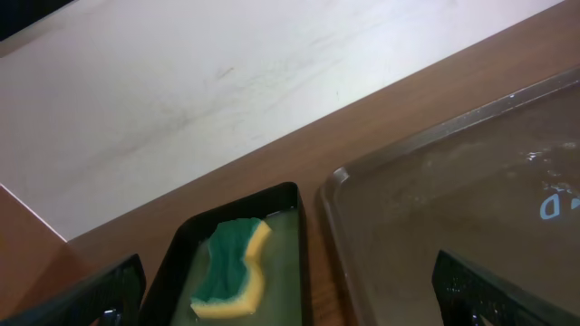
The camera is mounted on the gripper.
Tell me the distance from the viewpoint to the spot at pixel (394, 271).
26.7 centimeters
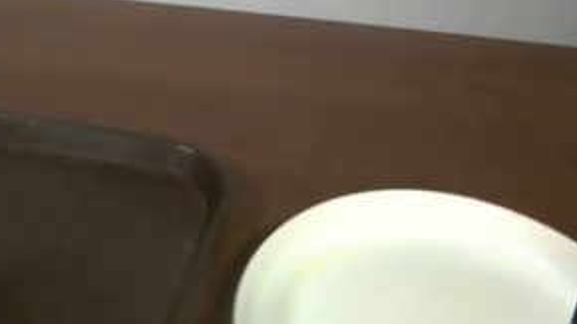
Tell me the distance from the viewpoint to the spot at pixel (408, 82).
52.7 centimeters
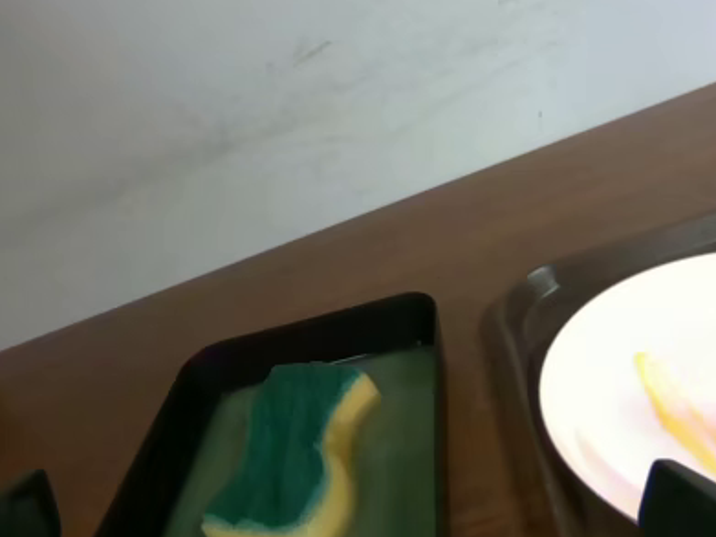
Tell me the distance from the viewpoint to the spot at pixel (608, 22).
55.2 centimeters
